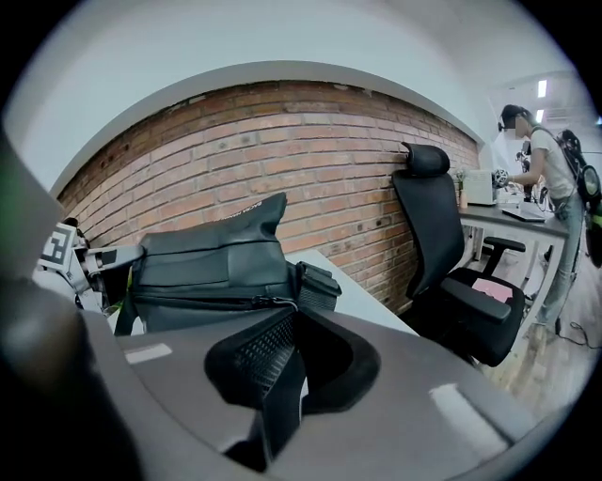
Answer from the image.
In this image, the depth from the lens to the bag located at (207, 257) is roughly 0.135 m.
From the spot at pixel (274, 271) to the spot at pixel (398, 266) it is 0.813 m.
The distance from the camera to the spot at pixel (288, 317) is 0.095 m.
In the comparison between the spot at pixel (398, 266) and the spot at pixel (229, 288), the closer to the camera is the spot at pixel (229, 288).
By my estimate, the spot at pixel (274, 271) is 0.119 m from the camera.
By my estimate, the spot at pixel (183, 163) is 0.387 m from the camera.
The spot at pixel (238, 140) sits 0.417 m from the camera.
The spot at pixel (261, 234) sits 0.129 m from the camera.
